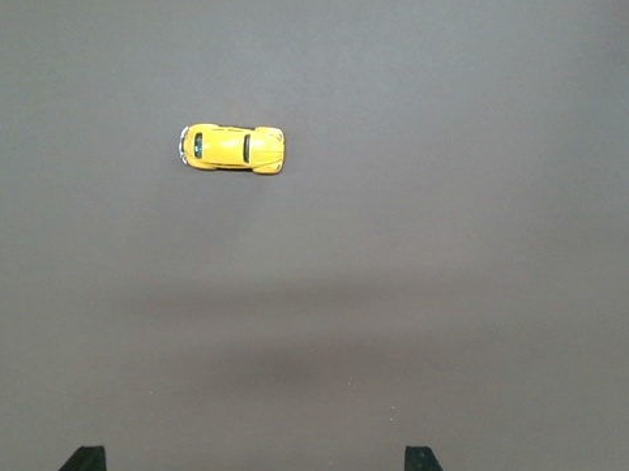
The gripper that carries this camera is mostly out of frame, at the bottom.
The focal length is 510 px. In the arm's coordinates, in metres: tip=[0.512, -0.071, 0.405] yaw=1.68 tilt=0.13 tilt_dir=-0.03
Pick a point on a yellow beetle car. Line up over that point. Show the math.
Yellow beetle car: pixel (209, 148)
Going straight down, the gripper lands at: (287, 241)
Offset right in the picture ≈ -0.077 m
Offset up in the picture ≈ 0.103 m
Picture right, in the arm's axes = (cos(yaw), sin(yaw)) = (cos(1.68), sin(1.68)) = (-0.109, 0.994)
Picture up, in the arm's axes = (-sin(yaw), cos(yaw)) = (-0.994, -0.109)
Move = offset right × picture right + offset up × picture up = -0.077 × (-0.109, 0.994) + 0.103 × (-0.994, -0.109) = (-0.094, -0.088) m
Goal = tip + move = (0.512, -0.071) + (-0.094, -0.088) = (0.418, -0.159) m
Distance to move = √((-0.094)² + (-0.088)²) = 0.129 m
Already lined up (within 0.02 m)? 0.129 ≥ 0.02, so no
